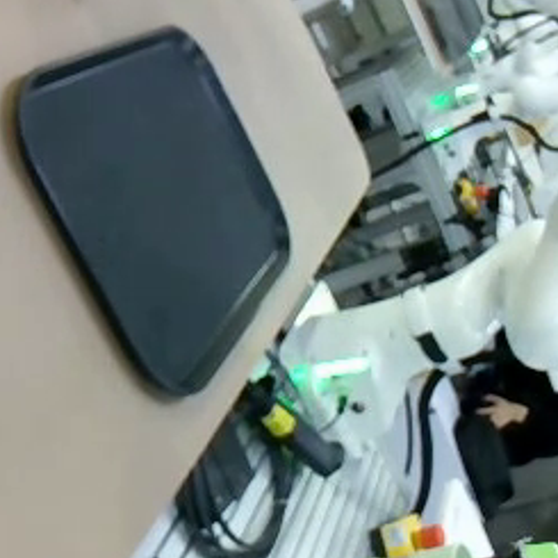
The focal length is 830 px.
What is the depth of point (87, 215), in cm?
58.3
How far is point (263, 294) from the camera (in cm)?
76.3
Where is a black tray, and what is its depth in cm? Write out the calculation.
Pixel: (140, 156)
Edges: (89, 56), (233, 345)
Size in the image = √((233 - 89)² + (345 - 56)²) = 323 px
True size ≈ 26.5 cm
Depth = focal length · true size / size in the image = 830 · 26.5 / 323 = 68.1 cm
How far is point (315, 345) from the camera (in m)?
1.150
